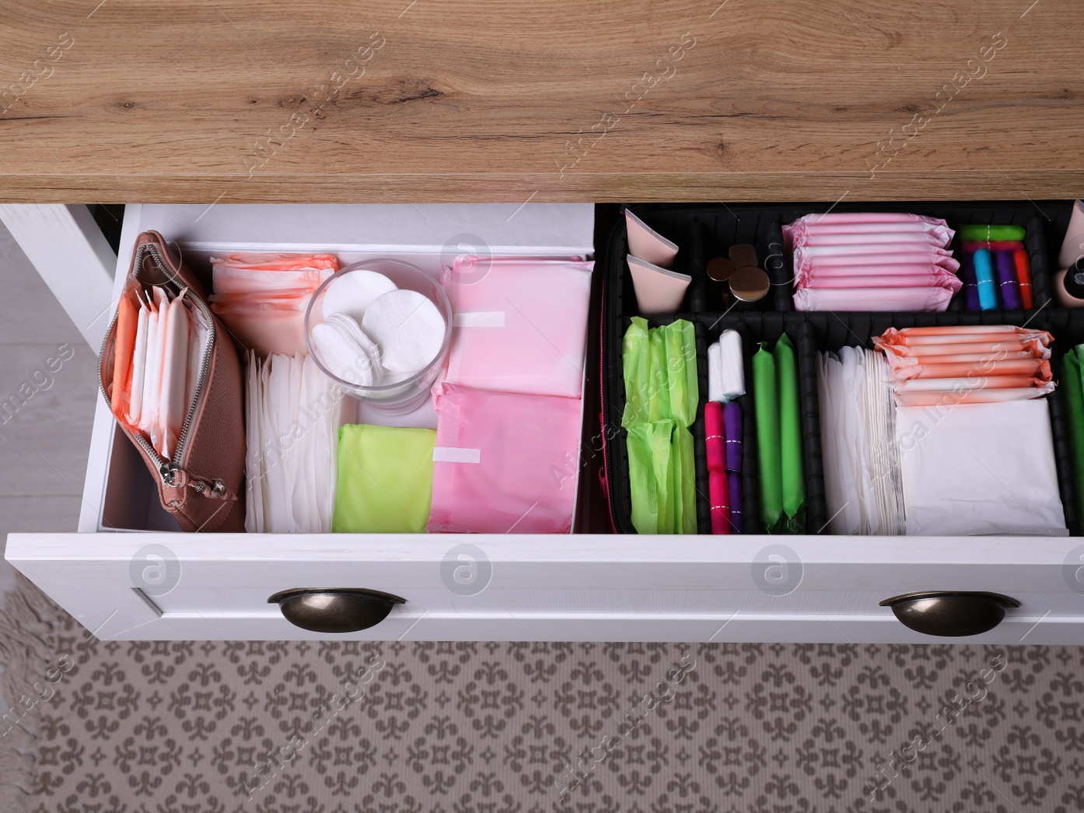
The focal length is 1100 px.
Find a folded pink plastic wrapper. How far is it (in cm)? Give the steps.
Location: (875, 299)
Edge pixels: (795, 300), (953, 295)
Span in the image = √((953 − 795)² + (300 − 295)²) = 158 px
True span ≈ 9.6 cm
Distance = focal length × true span ÷ span in the image = 1100 × 9.6 ÷ 158 = 66.8 cm
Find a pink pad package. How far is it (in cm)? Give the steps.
Location: (504, 462)
Edge pixels: (432, 487), (578, 437)
Span in the image = √((578 − 432)² + (487 − 437)²) = 154 px
True span ≈ 9.3 cm
Distance = focal length × true span ÷ span in the image = 1100 × 9.3 ÷ 154 = 66.4 cm
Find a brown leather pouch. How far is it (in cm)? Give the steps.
Location: (207, 412)
Edge pixels: (157, 233), (217, 529)
Span in the image = √((217 − 157)² + (529 − 233)²) = 302 px
True span ≈ 17.3 cm
Distance = focal length × true span ÷ span in the image = 1100 × 17.3 ÷ 302 = 63.0 cm
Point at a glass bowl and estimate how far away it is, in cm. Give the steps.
Location: (404, 385)
Edge pixels: (379, 259), (396, 411)
Span in the image = √((396 − 379)² + (411 − 259)²) = 153 px
True span ≈ 9.4 cm
Distance = focal length × true span ÷ span in the image = 1100 × 9.4 ÷ 153 = 67.6 cm
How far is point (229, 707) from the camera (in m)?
0.89
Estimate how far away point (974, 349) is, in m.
0.65
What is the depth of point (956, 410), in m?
0.66
